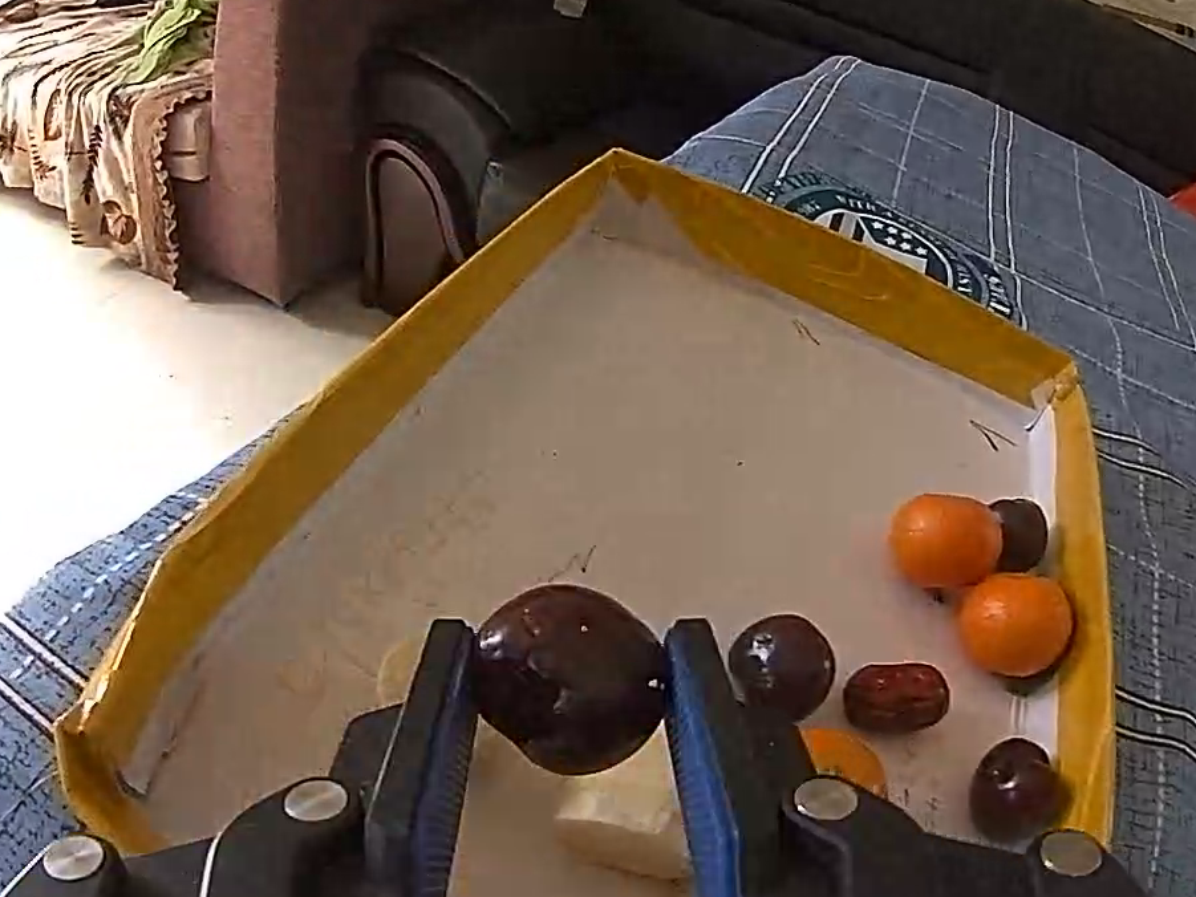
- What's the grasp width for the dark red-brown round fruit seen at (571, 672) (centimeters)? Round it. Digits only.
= 3
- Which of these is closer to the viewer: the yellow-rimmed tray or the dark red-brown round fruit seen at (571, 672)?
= dark red-brown round fruit
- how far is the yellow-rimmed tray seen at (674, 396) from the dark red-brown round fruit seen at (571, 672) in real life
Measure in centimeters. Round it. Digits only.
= 19
